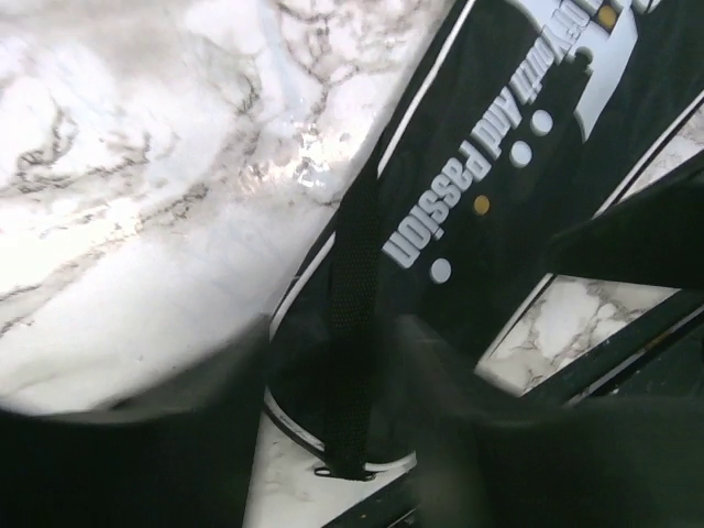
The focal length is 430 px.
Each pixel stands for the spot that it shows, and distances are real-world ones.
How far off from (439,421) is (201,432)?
47mm

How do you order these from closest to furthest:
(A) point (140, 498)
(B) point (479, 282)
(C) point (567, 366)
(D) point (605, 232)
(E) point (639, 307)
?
(A) point (140, 498), (D) point (605, 232), (B) point (479, 282), (C) point (567, 366), (E) point (639, 307)

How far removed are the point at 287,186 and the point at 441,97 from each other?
85 millimetres

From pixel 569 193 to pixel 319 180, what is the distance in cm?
13.8

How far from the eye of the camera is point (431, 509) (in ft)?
0.320

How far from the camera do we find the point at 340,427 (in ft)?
0.601

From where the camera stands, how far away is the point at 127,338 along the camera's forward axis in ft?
0.584

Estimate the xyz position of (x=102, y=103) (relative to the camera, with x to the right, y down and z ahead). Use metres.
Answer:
(-0.104, -0.068, 0.175)

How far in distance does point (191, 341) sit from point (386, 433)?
3.73 inches

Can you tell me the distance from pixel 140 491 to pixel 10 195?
0.509 feet

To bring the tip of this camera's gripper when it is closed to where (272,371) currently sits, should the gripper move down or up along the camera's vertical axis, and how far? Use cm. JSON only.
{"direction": "down", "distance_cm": 2.3}

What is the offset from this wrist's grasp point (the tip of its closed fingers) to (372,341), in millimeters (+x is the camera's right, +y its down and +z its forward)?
(14, 12, 37)

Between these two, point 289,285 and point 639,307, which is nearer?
point 289,285

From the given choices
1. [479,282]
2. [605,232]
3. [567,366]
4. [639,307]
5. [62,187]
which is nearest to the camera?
[605,232]

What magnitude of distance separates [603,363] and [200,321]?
10.17 inches

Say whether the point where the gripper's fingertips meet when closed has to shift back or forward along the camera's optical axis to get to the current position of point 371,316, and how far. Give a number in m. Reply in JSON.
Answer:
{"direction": "forward", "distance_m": 0.037}

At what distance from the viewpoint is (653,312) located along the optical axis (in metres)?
0.309

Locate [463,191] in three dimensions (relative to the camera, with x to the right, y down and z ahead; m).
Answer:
(0.051, -0.037, 0.203)

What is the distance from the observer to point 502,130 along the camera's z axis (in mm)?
214

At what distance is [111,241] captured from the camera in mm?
176

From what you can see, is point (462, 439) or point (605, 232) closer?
point (462, 439)

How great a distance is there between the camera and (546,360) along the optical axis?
267 millimetres

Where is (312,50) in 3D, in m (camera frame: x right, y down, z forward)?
(-0.021, -0.108, 0.210)

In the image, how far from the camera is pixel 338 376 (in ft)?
0.600

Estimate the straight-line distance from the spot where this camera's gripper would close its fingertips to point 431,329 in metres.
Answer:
0.064

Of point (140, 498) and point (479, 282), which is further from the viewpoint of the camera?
point (479, 282)

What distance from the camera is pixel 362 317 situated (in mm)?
186
